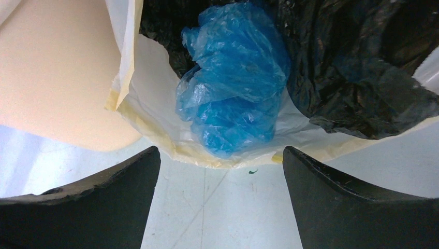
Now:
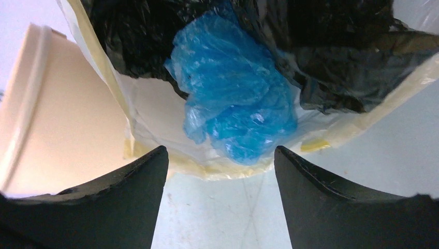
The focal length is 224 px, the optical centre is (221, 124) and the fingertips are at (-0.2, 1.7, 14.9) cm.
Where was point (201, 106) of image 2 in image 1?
[209, 86]
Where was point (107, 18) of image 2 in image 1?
out of view
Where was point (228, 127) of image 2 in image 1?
[217, 116]
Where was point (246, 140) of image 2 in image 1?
[228, 134]
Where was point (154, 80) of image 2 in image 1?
[154, 42]
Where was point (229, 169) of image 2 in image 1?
[199, 156]
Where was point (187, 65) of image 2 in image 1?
[211, 42]
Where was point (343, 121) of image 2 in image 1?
[316, 145]
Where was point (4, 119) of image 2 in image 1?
out of view
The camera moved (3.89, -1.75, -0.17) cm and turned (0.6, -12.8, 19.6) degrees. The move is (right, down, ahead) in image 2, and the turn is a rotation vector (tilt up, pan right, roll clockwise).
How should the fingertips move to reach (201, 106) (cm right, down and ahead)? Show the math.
Same point in image 1: (209, 86)
Lens distortion: small
Without the rotation = (209, 86) rotated by (-0.6, 12.8, -19.6) degrees = (247, 86)
Shift in x = 247 - 201 = 46 px
Pixels from centre = 247 - 221 = 26 px
Depth = (focal length × move right - pixels from centre × move ahead) / shift = (224 × 3.89 - 26 × (-0.17)) / 46 = (871.36 - (-4.42)) / 46 = 875.78 / 46 = 19.0 cm
Right of the camera = (x - centre x) × depth / focal length = (201 - 221) × 19.0 / 224 = -1.7 cm
Down from the camera = (y - centre y) × depth / focal length = (106 - 124) × 19.0 / 224 = -1.5 cm
From the fingertips = (right, down, depth) - fingertips = (-1.7, -1.5, 19.0) - (-0.2, 1.7, 14.9) = (-1.5, -3.2, 4.1) cm
Is that point where the fingertips would close? no
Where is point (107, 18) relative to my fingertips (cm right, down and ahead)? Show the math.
Same point in image 1: out of view, so can't triangulate
Depth by eye ≈ 20.6 cm
Right of the camera = (x - centre x) × depth / focal length = (107 - 221) × 20.6 / 224 = -10.5 cm
Down from the camera = (y - centre y) × depth / focal length = (18 - 124) × 20.6 / 224 = -9.7 cm
From the fingertips = (right, down, depth) - fingertips = (-10.5, -9.7, 20.6) - (-0.2, 1.7, 14.9) = (-10.3, -11.4, 5.7) cm
Is that point where the fingertips would close? no
